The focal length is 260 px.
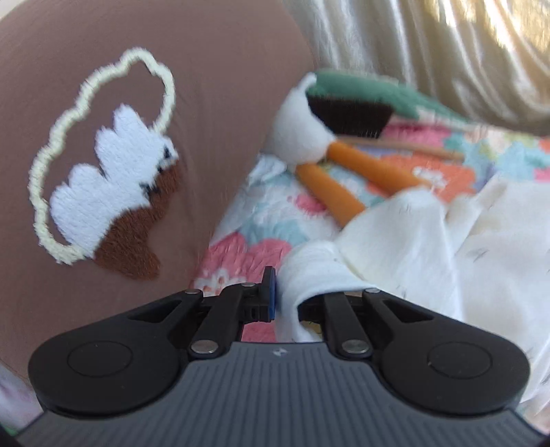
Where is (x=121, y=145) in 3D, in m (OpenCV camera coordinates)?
(-0.102, -0.044, 0.142)

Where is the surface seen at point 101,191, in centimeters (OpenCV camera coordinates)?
(-10.9, -1.4, 13.3)

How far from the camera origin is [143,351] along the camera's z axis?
0.054m

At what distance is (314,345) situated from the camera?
0.062m

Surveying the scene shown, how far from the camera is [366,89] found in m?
0.399

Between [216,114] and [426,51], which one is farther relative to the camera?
[426,51]

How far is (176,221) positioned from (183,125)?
0.241ft

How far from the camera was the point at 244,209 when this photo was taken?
30.6 cm

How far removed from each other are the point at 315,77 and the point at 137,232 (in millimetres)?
403

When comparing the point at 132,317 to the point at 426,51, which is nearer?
the point at 132,317

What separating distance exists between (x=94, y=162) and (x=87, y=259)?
6.0 centimetres

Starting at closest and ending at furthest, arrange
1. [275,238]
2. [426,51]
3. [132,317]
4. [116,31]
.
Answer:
[132,317] → [116,31] → [275,238] → [426,51]

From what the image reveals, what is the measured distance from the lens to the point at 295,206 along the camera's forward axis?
0.304 meters

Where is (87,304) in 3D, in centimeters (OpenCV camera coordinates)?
(-12.1, 5.8, 12.4)

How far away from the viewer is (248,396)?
0.045 m

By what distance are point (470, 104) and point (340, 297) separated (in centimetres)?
81.4

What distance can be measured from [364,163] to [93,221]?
31.5cm

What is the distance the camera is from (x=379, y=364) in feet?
0.175

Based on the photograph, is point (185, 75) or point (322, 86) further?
point (322, 86)

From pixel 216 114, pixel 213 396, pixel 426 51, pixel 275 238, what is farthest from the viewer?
pixel 426 51

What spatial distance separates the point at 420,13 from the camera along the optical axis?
1.603 feet

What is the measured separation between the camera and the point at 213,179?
0.726 feet

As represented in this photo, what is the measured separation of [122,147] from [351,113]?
366 mm
